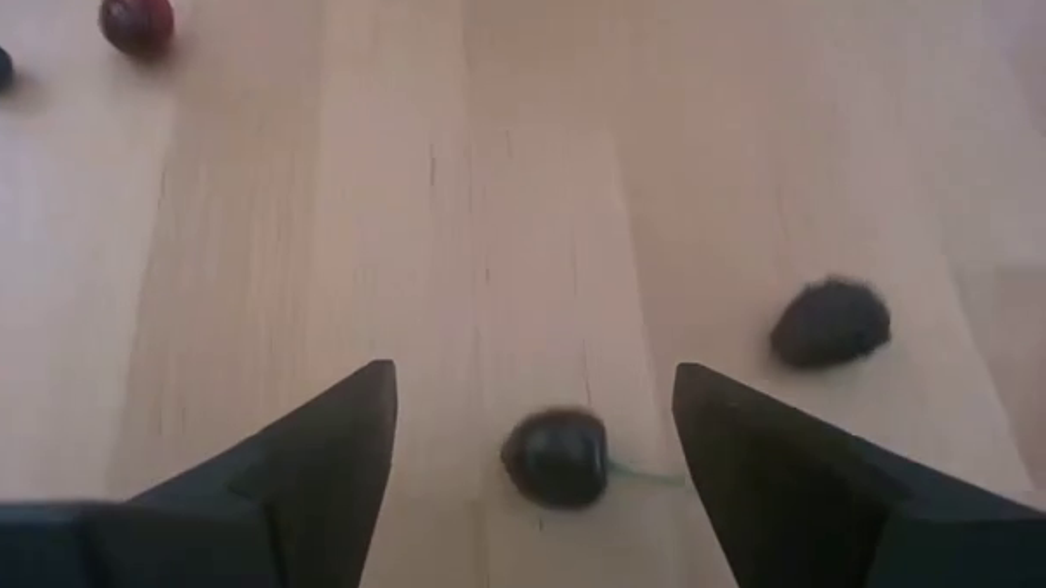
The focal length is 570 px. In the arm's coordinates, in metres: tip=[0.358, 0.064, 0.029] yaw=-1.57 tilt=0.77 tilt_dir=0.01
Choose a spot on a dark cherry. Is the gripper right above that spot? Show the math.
Dark cherry: pixel (555, 458)
Going straight down, the gripper lands at: (535, 435)
Error right in the picture ≈ 0.005 m
Error up in the picture ≈ -0.006 m
Picture right, in the arm's axes = (cos(yaw), sin(yaw)) = (cos(-1.57), sin(-1.57)) = (0.001, -1.000)
Picture up, in the arm's axes = (-sin(yaw), cos(yaw)) = (1.000, 0.001)
Move = error right * picture right + error up * picture up = 0.005 * (0.001, -1.000) + (-0.006) * (1.000, 0.001) = (-0.006, -0.005) m
Target = tip + move = (0.358, 0.064) + (-0.006, -0.005) = (0.352, 0.059) m
Length of the move = sqrt((-0.006)^2 + (-0.005)^2) = 0.008 m
Lined up (within 0.02 m)? 0.008 < 0.02, so yes
